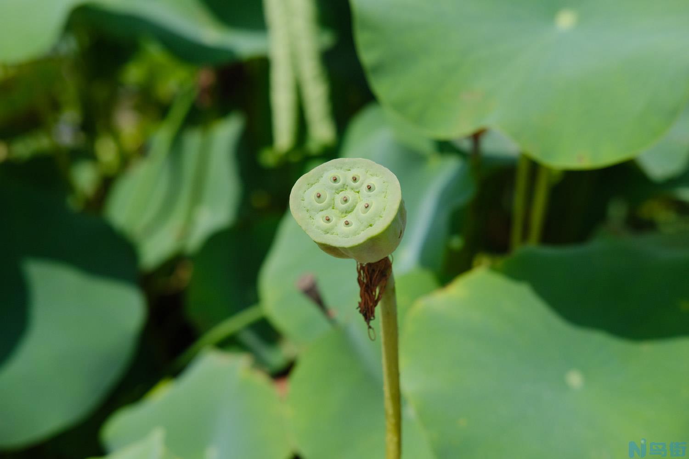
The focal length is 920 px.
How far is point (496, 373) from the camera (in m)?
0.849
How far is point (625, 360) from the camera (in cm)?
86.8
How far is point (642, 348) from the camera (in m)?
0.872
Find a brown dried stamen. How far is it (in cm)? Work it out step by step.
Pixel: (372, 286)
Edges: (369, 332), (378, 260)
Size in the image = √((378 − 369)² + (332 − 260)²) = 73 px
Physical size ≈ 4.8 cm
Depth = focal length × physical size / size in the image = 920 × 4.8 / 73 = 60.5 cm
